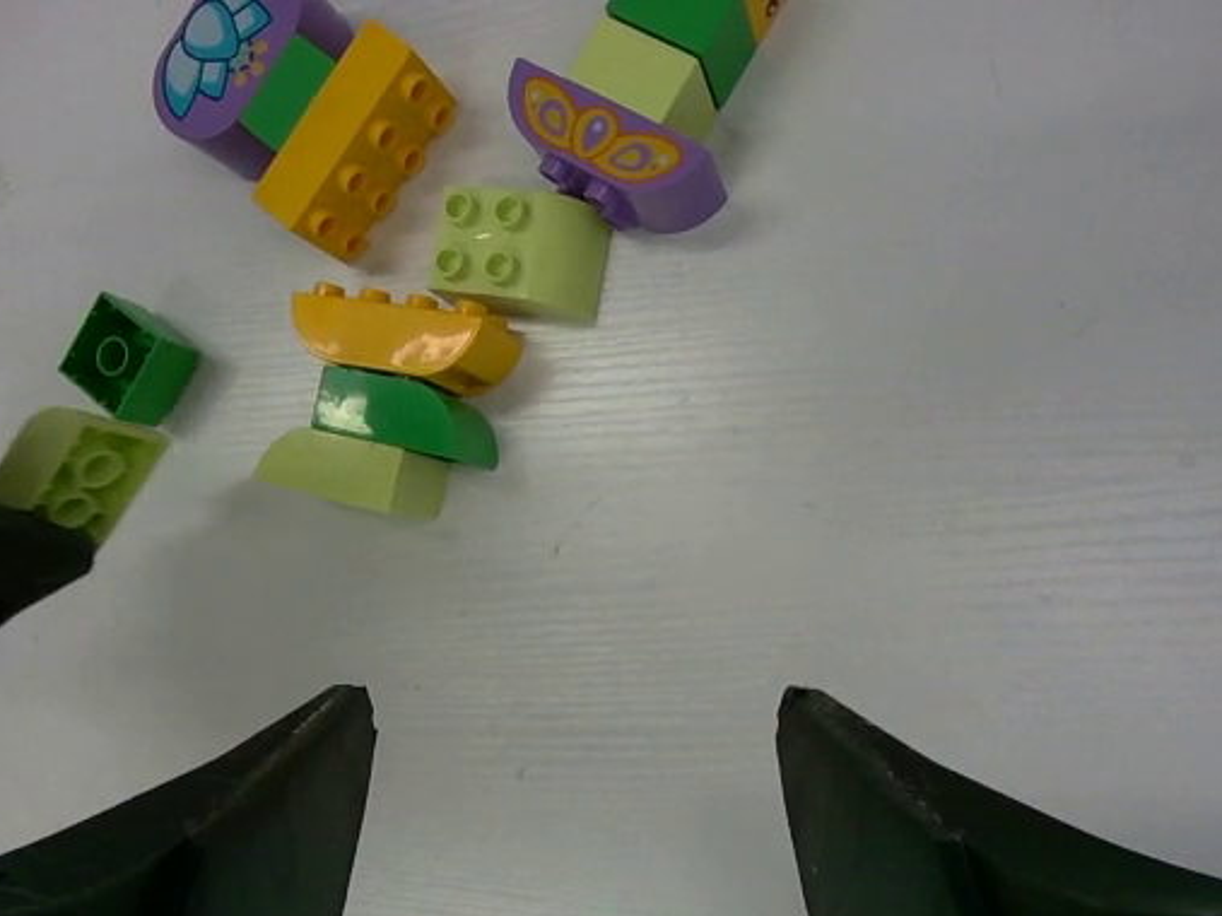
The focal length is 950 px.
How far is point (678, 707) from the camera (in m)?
0.273
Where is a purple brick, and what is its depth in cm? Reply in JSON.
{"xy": [644, 174], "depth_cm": 24.7}
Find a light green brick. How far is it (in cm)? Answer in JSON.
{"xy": [521, 251], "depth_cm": 26.9}
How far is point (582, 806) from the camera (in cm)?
28.1
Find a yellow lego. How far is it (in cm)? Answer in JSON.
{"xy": [355, 145], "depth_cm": 27.6}
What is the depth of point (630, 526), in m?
0.278
